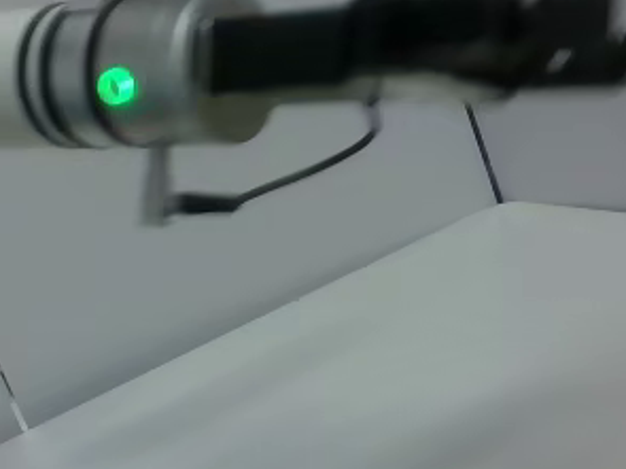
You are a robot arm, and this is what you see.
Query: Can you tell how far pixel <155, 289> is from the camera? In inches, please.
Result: 36.2 inches.
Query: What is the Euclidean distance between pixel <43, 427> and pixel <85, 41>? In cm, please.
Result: 46.4 centimeters.
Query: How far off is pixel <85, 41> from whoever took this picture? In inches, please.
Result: 18.6 inches.
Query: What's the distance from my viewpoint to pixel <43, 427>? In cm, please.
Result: 87.5 centimeters.
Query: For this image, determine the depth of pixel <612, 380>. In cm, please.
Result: 63.2 centimeters.
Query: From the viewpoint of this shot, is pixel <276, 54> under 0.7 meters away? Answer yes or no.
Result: Yes.
